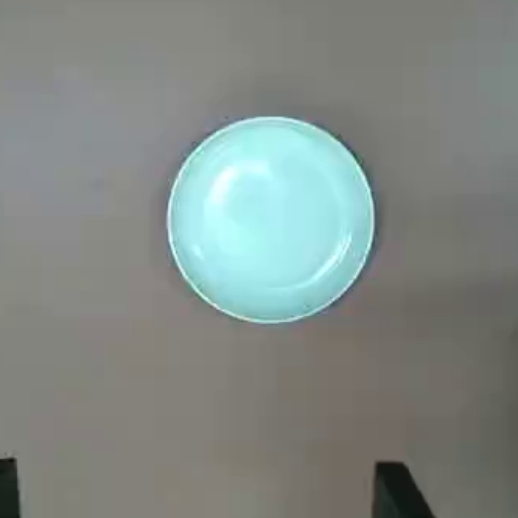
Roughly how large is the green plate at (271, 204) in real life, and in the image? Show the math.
Actual size ≈ 19.8 cm
Edges: (168, 220), (374, 220)
Size in the image = 374 - 168 = 206 px
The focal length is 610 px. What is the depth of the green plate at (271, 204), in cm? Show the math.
Depth = focal length * actual size / size in the image = 610 * 19.8 / 206 = 58.6 cm
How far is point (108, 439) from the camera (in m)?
0.654
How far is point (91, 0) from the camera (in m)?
0.581
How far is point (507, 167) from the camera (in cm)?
58.4
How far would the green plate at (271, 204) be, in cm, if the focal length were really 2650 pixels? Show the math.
Depth = focal length * actual size / size in the image = 2650 * 19.8 / 206 = 254.7 cm
